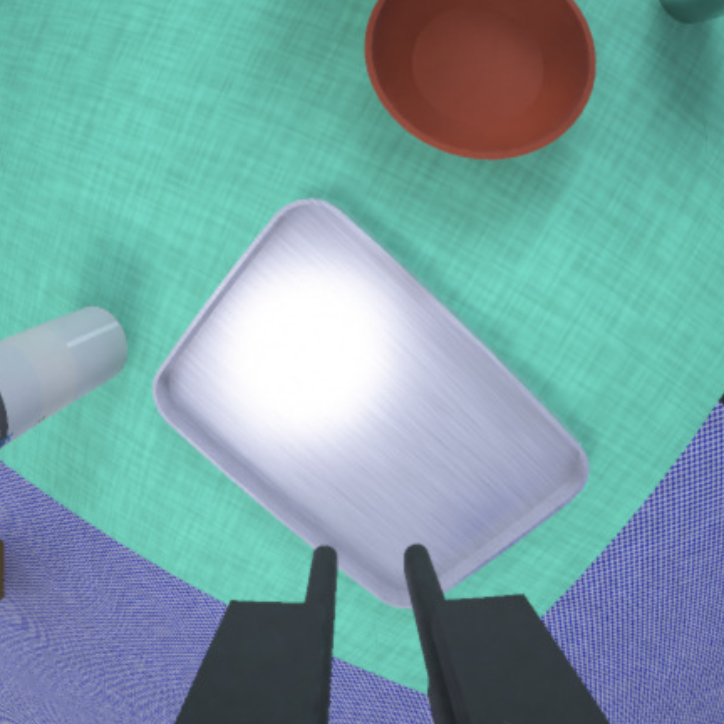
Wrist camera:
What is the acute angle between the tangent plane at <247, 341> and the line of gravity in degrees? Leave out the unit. 90
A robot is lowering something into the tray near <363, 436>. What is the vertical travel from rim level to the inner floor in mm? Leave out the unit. 17
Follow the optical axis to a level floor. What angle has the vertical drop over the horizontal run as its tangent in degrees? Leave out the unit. 71
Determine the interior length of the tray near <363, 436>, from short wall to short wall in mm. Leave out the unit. 234
